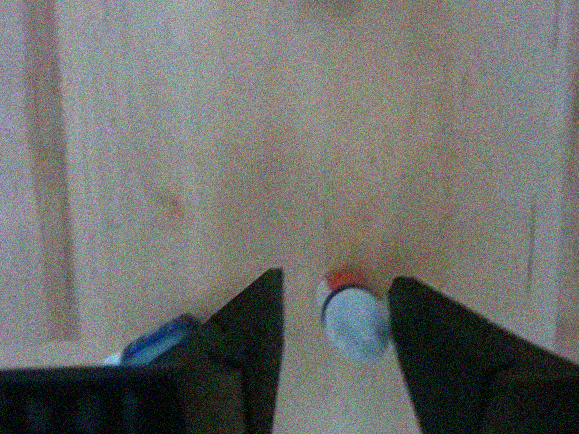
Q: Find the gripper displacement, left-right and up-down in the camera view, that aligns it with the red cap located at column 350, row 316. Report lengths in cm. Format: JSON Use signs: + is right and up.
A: {"right_cm": 0.2, "up_cm": -0.5}
